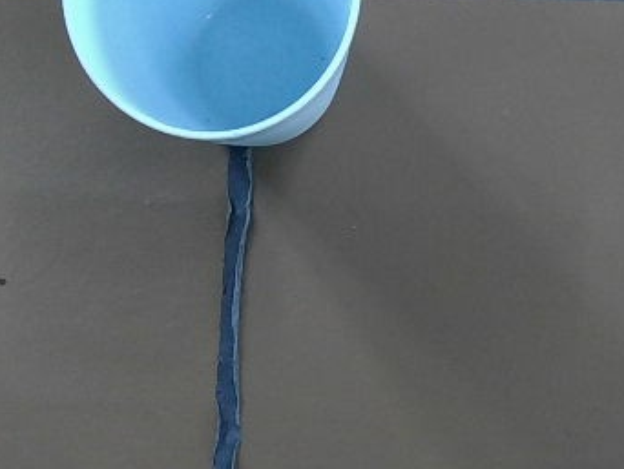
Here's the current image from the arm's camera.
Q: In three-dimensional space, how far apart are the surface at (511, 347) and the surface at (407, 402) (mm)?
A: Approx. 41 millimetres.
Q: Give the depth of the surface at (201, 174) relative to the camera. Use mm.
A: Approx. 305 millimetres.
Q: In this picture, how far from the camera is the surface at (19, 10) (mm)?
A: Approx. 314 millimetres.
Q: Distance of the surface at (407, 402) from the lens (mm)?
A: Approx. 294 millimetres.
